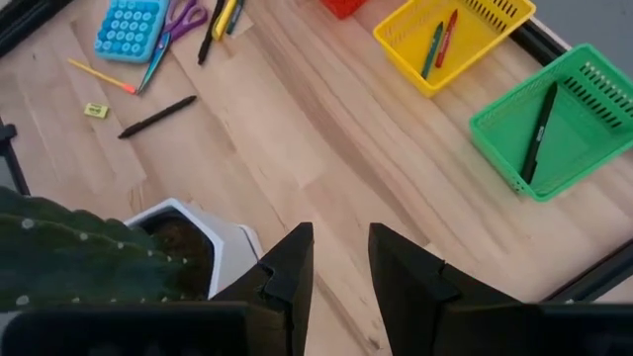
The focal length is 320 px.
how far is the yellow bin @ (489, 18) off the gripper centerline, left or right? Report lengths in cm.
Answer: About 21.8 centimeters right.
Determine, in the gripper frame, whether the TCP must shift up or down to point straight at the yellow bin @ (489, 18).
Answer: Shift up.
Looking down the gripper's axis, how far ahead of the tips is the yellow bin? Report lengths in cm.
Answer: Estimated 37.0 centimeters.
